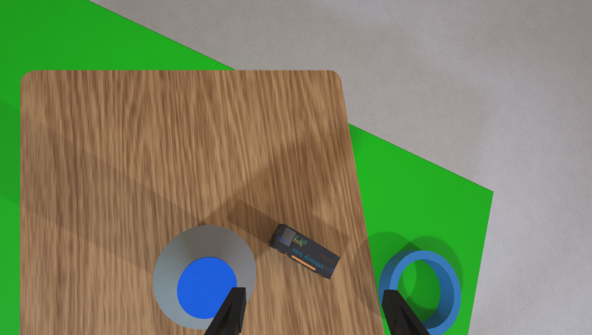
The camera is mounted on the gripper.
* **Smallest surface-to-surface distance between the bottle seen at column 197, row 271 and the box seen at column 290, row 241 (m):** 0.03m
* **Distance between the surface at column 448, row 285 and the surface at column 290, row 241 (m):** 0.21m
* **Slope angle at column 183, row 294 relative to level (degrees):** 0°
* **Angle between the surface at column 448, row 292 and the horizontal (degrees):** 90°
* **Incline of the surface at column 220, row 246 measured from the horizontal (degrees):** 61°
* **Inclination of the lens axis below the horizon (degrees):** 71°
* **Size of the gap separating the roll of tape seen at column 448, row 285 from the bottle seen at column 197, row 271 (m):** 0.17m
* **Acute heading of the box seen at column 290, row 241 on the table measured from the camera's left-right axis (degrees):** 29°
